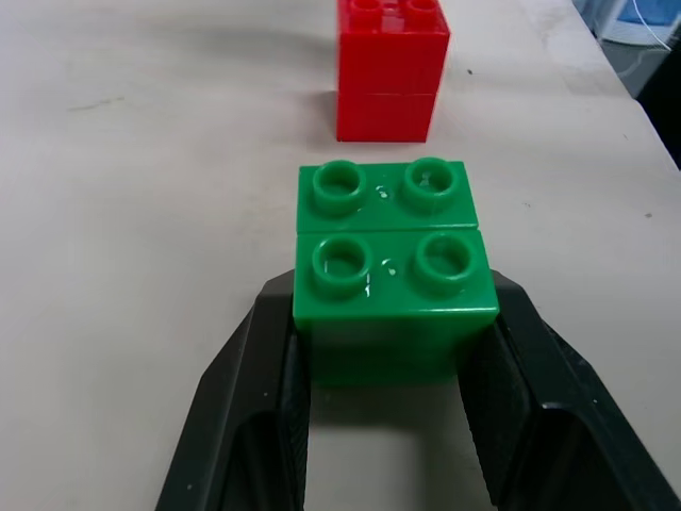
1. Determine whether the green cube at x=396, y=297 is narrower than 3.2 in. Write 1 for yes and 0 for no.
1
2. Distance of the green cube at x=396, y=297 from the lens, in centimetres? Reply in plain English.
Measured from the camera, the green cube at x=396, y=297 is 7.1 cm away.
